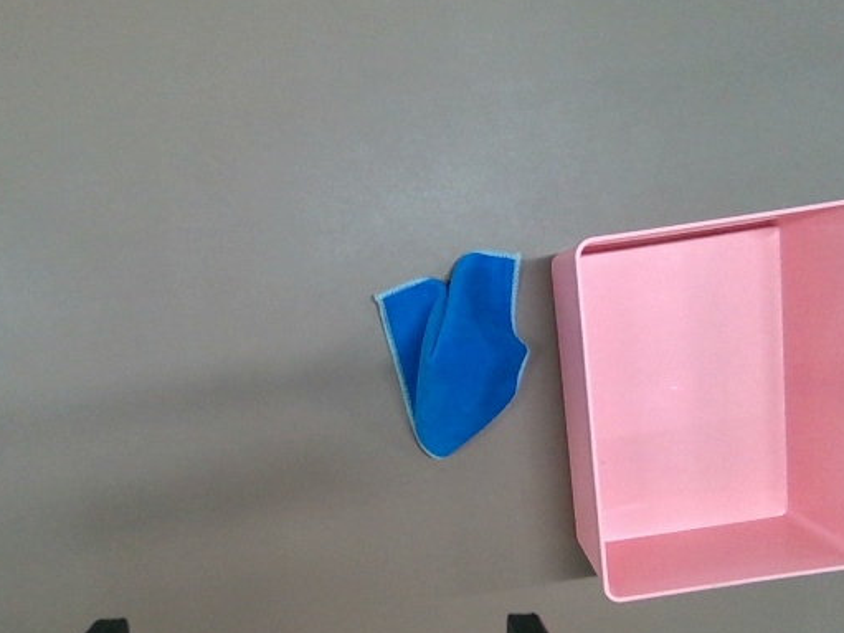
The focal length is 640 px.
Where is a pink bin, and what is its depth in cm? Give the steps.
Location: (714, 339)
Edges: (709, 222), (744, 582)
Size in pixels = √((744 − 709)² + (582 − 222)²) = 362 px
True size ≈ 33.4 cm
Depth = focal length × true size ÷ size in pixels = 640 × 33.4 ÷ 362 = 59.0 cm
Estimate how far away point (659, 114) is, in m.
0.590
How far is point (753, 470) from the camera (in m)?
0.653
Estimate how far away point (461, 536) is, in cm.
66.6
